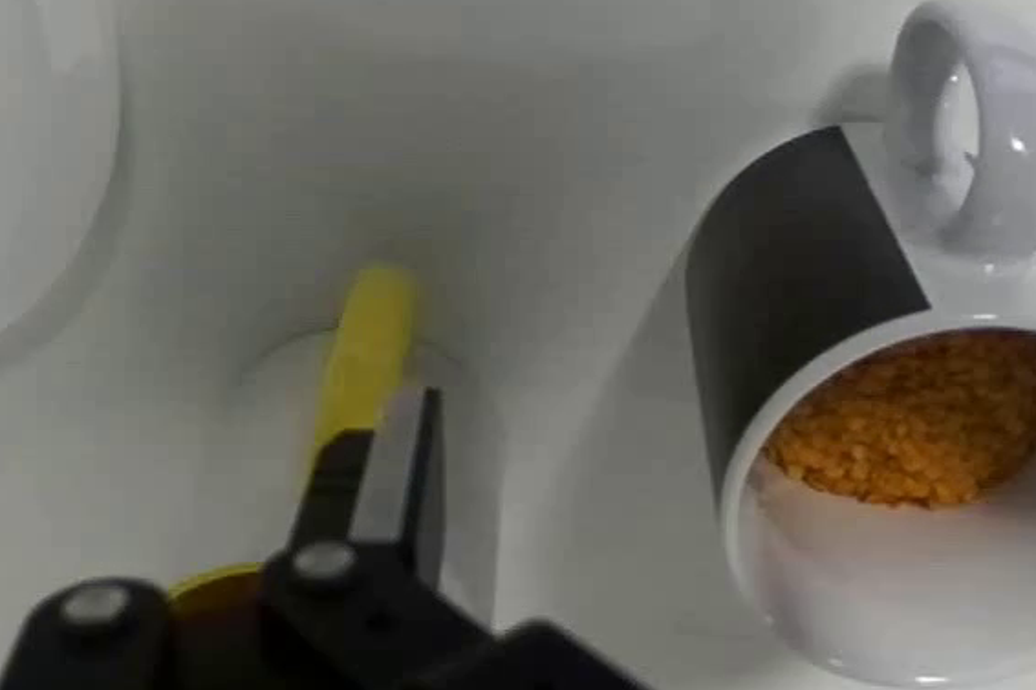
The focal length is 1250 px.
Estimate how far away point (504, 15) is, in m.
0.294
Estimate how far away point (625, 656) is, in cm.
38.8
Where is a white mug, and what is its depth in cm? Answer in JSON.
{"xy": [870, 249], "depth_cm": 24.4}
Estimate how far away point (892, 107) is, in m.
0.283
